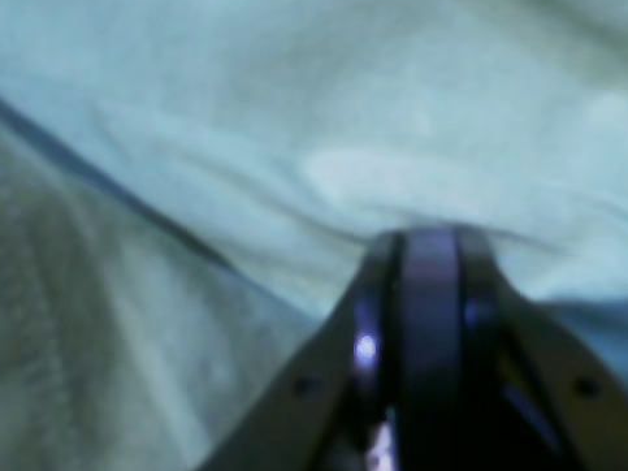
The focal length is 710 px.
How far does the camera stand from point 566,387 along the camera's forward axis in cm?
7.9

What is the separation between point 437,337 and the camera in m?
0.092

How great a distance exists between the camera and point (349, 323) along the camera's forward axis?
9.5cm

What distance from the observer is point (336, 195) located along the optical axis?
0.408ft

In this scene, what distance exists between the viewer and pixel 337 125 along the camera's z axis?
0.128 metres

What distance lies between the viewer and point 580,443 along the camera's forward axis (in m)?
0.069

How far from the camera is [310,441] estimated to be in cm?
7.4
